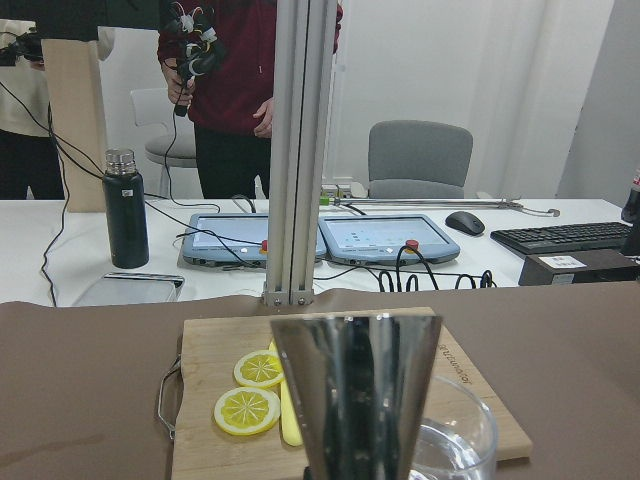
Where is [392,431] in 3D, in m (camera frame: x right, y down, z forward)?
(0.018, 0.046, 0.114)

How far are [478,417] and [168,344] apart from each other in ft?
1.375

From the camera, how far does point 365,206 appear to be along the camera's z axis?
132.9 centimetres

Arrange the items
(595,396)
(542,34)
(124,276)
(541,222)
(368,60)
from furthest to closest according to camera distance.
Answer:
(368,60) → (542,34) → (541,222) → (124,276) → (595,396)

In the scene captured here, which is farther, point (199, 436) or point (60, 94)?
point (60, 94)

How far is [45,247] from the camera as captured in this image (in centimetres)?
97.2

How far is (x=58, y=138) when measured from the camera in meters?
1.072

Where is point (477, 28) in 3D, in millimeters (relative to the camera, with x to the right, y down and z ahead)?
(853, -1165, 2525)

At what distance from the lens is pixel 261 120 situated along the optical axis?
1.485 m

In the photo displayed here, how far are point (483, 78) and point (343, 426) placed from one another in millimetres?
2820

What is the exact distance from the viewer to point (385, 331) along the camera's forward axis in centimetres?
11.6

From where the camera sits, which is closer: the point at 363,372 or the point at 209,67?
the point at 363,372

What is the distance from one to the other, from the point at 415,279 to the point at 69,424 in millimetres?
539

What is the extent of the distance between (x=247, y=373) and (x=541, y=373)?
350mm

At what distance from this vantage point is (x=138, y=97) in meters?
1.898

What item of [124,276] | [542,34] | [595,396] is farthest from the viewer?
[542,34]

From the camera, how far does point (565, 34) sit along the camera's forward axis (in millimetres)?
2133

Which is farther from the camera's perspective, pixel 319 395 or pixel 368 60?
pixel 368 60

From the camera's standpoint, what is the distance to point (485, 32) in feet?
8.353

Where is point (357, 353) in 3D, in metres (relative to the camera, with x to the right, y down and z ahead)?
(0.009, 0.027, 0.115)

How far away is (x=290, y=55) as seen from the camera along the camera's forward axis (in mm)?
509

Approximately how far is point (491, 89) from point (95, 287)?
7.876 feet

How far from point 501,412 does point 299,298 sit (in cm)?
28.8
